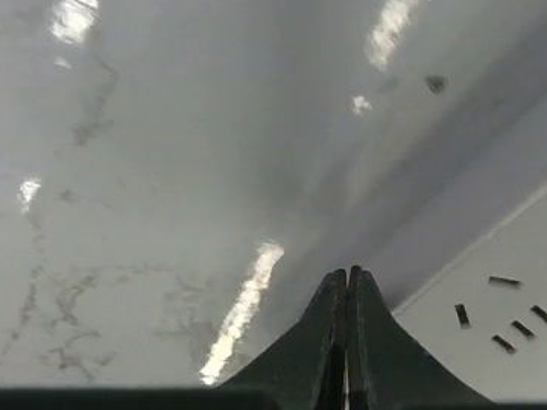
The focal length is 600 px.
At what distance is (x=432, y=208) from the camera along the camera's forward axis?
6.11 inches

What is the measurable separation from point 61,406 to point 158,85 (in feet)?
0.362

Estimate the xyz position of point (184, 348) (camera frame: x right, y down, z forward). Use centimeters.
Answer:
(-2.8, 4.5, 19.3)

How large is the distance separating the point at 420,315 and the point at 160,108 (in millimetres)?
78

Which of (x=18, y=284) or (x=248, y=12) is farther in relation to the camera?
(x=18, y=284)

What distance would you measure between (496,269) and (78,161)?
0.336 feet

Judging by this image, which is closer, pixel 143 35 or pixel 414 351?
pixel 414 351

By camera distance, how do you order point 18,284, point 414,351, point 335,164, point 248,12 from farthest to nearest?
point 18,284, point 335,164, point 248,12, point 414,351

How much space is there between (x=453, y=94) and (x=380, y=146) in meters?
0.022

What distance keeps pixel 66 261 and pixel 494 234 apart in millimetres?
113

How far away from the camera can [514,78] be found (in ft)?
0.448

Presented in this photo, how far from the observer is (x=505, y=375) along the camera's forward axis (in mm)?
149

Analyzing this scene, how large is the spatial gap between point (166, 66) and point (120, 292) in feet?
0.238

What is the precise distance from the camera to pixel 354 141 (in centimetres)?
14.7

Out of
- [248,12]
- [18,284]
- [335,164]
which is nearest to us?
[248,12]

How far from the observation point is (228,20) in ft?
0.422

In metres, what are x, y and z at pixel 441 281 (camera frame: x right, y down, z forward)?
(0.039, 0.018, 0.136)

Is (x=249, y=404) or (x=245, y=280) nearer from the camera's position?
(x=249, y=404)

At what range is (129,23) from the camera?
129 millimetres

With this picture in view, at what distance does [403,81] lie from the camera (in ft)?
0.450

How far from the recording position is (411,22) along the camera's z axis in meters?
0.129

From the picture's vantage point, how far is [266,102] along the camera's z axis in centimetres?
14.1

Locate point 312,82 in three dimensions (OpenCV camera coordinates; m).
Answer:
(0.009, -0.028, 0.137)
